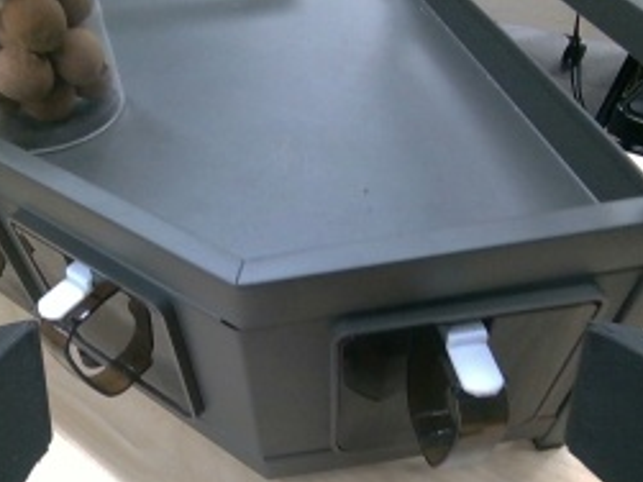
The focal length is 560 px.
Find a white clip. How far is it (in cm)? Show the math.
Location: (470, 357)
Edges: (459, 323), (486, 395)
Span in the image = sqrt((486 - 459)^2 + (395 - 323)^2) = 77 px
True span: about 2.1 cm
Distance from the camera = focal length * true span / span in the image = 560 * 2.1 / 77 = 15.3 cm
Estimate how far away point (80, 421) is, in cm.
26.2
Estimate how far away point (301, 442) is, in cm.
20.4
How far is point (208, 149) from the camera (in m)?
0.220
